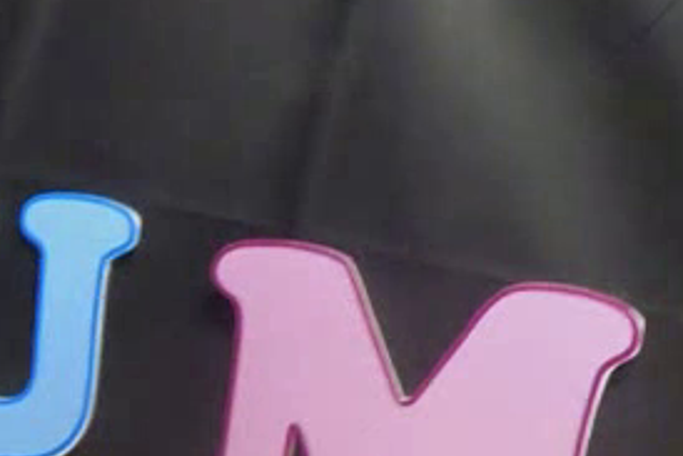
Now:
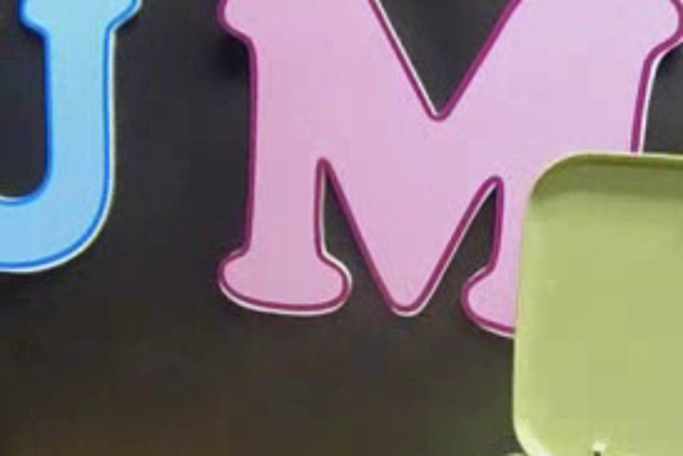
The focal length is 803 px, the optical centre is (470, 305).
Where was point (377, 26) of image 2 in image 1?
[357, 308]
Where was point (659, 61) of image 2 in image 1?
[609, 373]
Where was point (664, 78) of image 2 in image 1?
[612, 388]
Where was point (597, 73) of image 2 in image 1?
[552, 381]
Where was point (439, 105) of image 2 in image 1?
[407, 392]
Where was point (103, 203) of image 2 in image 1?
[81, 420]
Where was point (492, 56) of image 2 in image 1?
[459, 353]
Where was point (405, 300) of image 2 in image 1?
out of view
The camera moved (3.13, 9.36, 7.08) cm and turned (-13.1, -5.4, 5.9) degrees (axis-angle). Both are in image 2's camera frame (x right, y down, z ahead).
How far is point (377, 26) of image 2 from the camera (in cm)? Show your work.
In image 1: (357, 308)
Lens distortion: too large to triangulate
Depth ≈ 55.7 cm
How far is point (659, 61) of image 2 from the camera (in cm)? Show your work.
In image 1: (609, 373)
Lens distortion: too large to triangulate
Depth ≈ 52.5 cm
